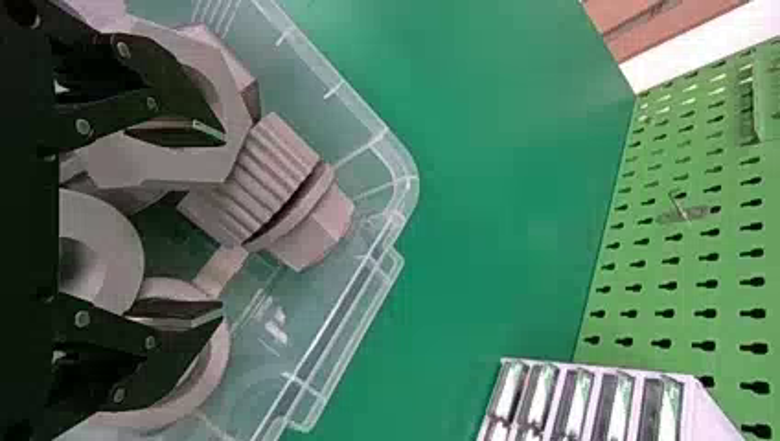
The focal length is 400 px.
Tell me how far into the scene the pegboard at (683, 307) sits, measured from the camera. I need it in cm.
56.8 cm
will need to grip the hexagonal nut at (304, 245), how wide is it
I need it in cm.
3.3 cm
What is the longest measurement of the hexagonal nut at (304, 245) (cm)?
7.2 cm
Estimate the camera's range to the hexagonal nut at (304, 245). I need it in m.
0.314 m
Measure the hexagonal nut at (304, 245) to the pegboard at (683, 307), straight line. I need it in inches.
22.1 in
